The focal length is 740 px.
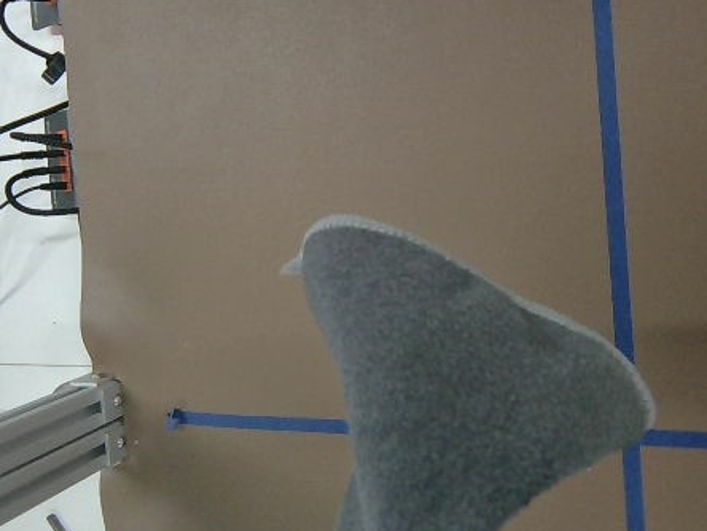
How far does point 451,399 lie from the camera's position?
17.2 centimetres

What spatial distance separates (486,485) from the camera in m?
0.155

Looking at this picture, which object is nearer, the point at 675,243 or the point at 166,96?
the point at 675,243

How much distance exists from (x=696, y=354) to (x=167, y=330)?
364 millimetres

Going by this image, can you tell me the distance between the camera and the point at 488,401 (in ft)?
0.559

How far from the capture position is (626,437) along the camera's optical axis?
0.645 ft

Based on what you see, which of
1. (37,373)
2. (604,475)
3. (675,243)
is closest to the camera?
(675,243)

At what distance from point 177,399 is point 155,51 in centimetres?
26.4

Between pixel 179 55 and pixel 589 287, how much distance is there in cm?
33.0

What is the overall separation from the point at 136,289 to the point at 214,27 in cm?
20.8

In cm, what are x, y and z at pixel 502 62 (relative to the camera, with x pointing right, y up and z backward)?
(9.2, 12.6, -45.3)

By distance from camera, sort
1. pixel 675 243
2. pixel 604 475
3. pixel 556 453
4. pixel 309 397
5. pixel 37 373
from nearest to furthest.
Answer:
pixel 556 453, pixel 675 243, pixel 604 475, pixel 309 397, pixel 37 373

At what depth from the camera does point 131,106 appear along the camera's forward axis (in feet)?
1.811

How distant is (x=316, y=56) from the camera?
0.495m

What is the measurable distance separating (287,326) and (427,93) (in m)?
0.190

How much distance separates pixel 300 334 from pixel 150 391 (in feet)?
0.457

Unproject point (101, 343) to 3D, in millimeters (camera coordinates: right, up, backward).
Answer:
(-201, -62, -586)

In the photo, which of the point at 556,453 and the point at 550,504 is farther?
the point at 550,504

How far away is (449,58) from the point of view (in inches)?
18.25

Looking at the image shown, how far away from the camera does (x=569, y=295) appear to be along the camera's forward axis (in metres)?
0.458

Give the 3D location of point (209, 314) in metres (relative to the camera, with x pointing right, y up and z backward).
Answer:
(-0.108, -0.037, -0.550)

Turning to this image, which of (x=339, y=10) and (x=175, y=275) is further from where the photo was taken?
(x=175, y=275)

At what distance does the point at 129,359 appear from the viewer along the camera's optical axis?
0.580 m
